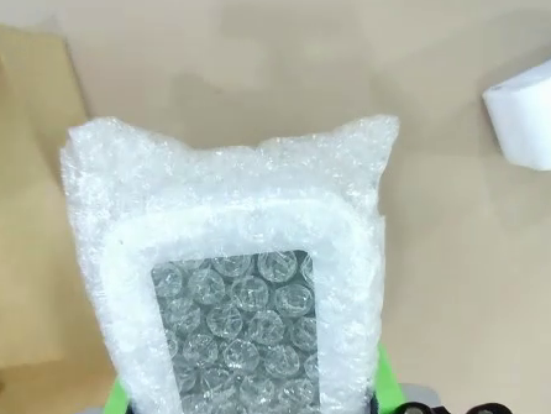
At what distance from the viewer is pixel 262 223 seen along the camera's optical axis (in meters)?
0.099

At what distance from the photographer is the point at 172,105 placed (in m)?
0.274

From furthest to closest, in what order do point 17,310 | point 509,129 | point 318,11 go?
point 17,310 > point 318,11 > point 509,129

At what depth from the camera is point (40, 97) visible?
0.214 m

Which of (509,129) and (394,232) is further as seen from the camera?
(394,232)

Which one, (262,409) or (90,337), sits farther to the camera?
(90,337)

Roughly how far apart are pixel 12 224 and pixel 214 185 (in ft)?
0.861

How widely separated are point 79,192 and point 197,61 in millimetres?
187

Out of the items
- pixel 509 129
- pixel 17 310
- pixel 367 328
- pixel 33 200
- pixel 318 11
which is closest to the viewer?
pixel 367 328

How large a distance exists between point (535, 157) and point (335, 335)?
184mm

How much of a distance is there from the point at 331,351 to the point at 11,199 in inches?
10.92

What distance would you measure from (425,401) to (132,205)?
8.9 cm

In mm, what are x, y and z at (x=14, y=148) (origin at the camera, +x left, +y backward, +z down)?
(184, -279, -43)

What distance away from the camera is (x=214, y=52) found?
26.5cm

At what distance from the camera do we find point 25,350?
317mm

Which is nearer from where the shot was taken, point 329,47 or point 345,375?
point 345,375

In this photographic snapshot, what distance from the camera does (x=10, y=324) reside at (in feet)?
1.023

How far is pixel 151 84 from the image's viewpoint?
0.889ft

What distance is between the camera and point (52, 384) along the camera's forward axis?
0.294 meters

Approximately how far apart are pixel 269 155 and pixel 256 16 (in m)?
0.182

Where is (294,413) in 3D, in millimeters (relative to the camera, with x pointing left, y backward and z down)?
(-6, -112, 55)

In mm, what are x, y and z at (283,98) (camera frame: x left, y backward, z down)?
(-5, -272, -67)

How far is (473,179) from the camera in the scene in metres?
0.281
